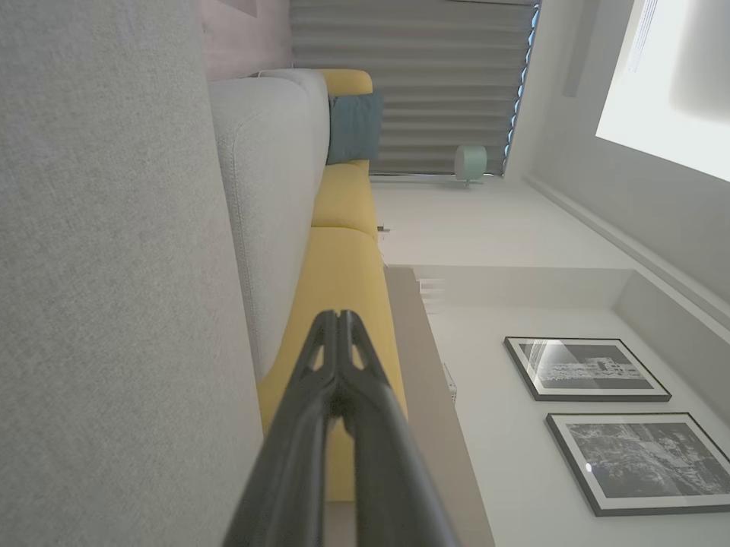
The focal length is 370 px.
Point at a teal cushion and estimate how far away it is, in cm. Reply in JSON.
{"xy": [353, 111], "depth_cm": 258.5}
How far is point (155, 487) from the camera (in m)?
0.246
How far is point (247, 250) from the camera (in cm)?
64.3
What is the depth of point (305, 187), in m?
1.182
